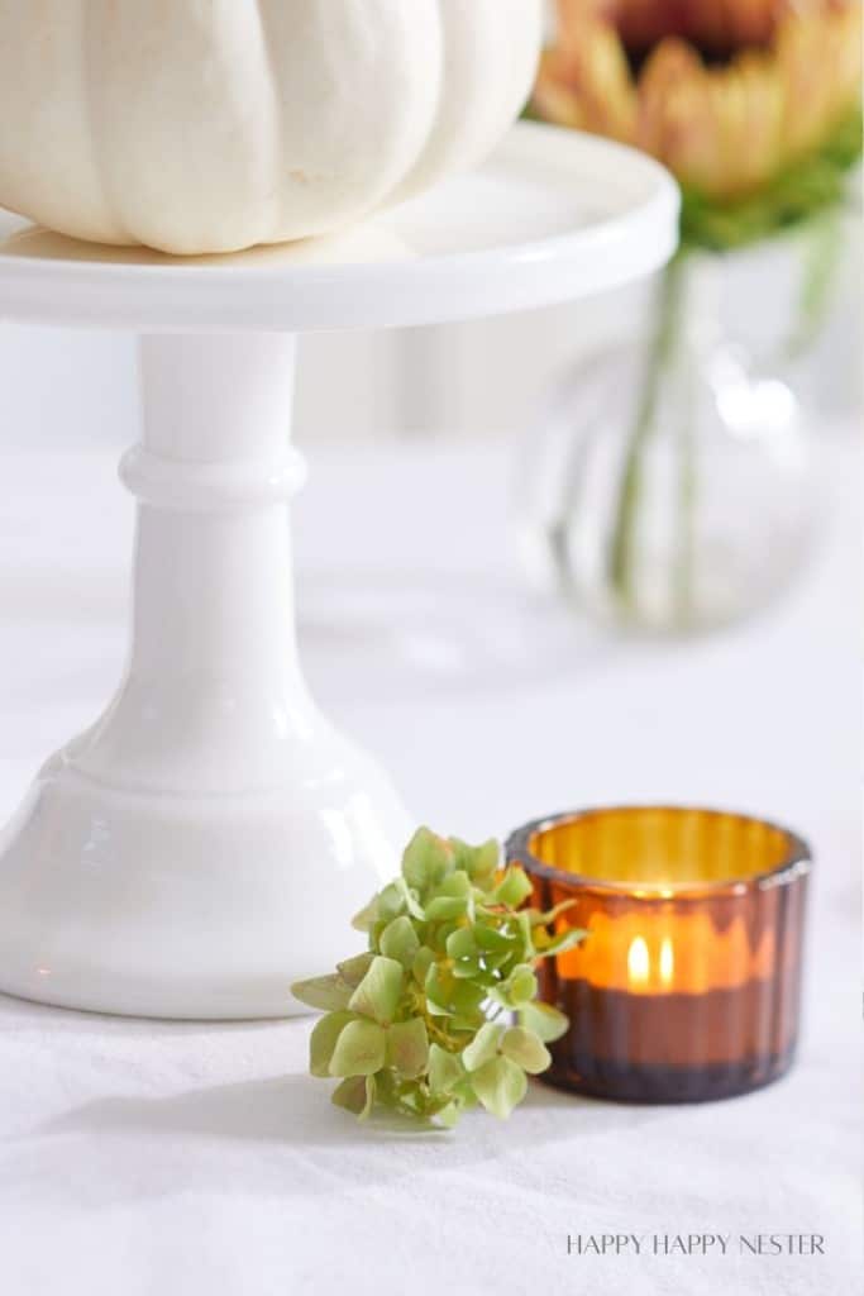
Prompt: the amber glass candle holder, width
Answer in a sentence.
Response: To grasp the amber glass candle holder, the gripper must open about 6.8 centimeters.

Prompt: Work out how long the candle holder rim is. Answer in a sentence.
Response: The longest side of the candle holder rim is approximately 7.0 centimeters.

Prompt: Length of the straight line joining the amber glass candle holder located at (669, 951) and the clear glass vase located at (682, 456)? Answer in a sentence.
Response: Taking depth into account, the amber glass candle holder located at (669, 951) and the clear glass vase located at (682, 456) are 38.5 centimeters apart.

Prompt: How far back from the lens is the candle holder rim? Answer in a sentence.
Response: The scene depth at the candle holder rim is 76.0 centimeters.

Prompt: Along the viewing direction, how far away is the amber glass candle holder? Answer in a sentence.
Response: The range from the camera to the amber glass candle holder is 76.4 centimeters.

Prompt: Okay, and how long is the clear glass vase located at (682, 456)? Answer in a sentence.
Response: From one end to the other, the clear glass vase located at (682, 456) is roughly 14.8 centimeters.

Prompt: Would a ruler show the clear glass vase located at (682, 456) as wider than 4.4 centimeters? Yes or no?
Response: yes

